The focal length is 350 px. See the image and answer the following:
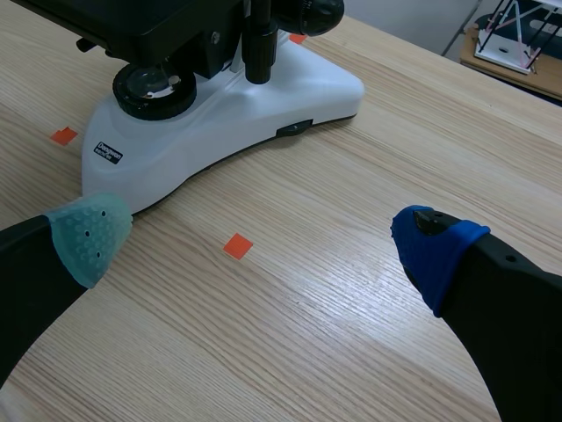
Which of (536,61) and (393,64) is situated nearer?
(393,64)

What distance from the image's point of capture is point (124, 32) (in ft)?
0.51

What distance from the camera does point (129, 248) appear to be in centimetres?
29.3

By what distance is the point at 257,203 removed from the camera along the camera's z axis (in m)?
0.33

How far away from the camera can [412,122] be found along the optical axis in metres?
0.41

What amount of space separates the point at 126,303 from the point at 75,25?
0.20 metres

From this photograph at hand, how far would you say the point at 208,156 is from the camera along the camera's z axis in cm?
31.5

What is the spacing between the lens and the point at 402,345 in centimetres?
27.7

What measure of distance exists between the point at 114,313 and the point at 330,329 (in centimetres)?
17.1

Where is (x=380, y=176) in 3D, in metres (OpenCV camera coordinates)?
(0.099, -0.035, 0.362)

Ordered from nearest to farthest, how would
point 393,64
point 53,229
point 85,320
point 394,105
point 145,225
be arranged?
point 53,229
point 85,320
point 145,225
point 394,105
point 393,64

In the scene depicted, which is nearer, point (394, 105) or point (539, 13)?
point (394, 105)

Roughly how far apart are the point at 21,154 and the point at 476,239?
39.3cm

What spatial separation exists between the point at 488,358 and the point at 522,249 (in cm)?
31.9

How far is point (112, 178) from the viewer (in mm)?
267

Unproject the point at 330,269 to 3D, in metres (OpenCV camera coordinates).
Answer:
(0.039, 0.053, 0.304)

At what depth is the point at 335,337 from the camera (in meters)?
0.28

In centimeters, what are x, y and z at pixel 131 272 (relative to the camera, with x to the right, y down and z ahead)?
(-12.8, 5.3, 28.2)

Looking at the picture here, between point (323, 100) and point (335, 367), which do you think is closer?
point (335, 367)

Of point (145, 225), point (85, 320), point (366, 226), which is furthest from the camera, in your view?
point (366, 226)

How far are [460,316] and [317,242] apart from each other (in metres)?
0.23

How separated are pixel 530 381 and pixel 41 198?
36.4cm

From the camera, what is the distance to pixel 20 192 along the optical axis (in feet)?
1.01
